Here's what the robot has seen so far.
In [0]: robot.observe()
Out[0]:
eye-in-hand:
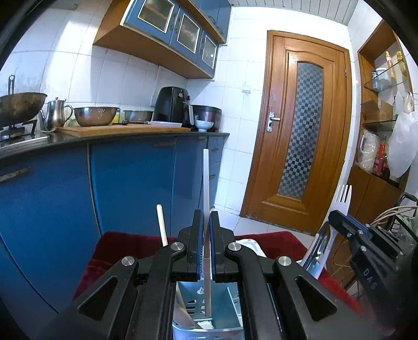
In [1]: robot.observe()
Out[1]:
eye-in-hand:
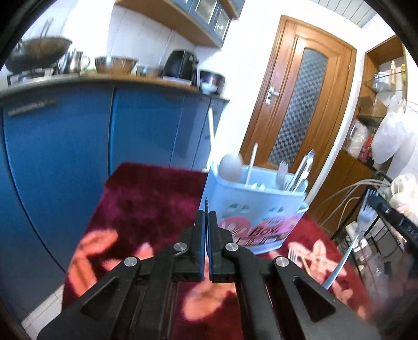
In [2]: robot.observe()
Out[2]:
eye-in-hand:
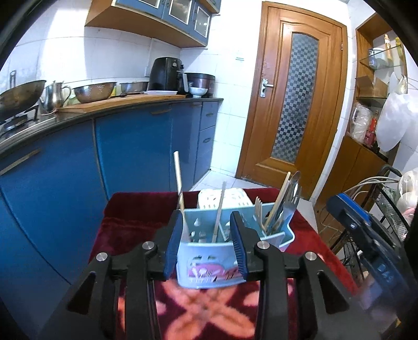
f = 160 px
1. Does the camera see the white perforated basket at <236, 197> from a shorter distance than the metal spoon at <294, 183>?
nope
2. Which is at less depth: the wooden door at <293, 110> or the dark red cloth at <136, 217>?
dark red cloth
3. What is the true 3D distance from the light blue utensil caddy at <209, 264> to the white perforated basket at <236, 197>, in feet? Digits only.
0.6
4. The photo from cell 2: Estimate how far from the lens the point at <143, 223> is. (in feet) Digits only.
1.2
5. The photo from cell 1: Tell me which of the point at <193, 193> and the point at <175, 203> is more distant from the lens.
point at <193, 193>
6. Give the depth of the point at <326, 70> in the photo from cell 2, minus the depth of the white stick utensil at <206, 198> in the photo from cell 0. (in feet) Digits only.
2.6
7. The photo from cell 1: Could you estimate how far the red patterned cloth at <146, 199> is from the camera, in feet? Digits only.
1.1
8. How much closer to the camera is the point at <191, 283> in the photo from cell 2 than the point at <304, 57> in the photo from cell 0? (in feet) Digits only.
2.6
